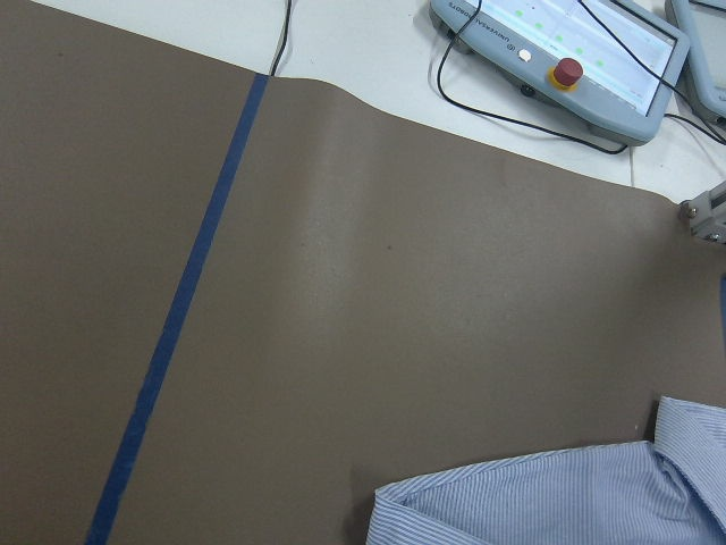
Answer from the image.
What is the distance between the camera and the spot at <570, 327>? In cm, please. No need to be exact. 38 cm from the camera.
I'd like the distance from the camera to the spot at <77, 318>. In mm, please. I'd estimate 298 mm.
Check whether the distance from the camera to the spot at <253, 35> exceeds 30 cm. Yes.
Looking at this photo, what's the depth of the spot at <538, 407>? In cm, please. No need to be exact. It's 35 cm away.
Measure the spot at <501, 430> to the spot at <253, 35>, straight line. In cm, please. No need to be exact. My estimate is 46 cm.
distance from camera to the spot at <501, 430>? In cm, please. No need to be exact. The camera is 33 cm from the spot at <501, 430>.
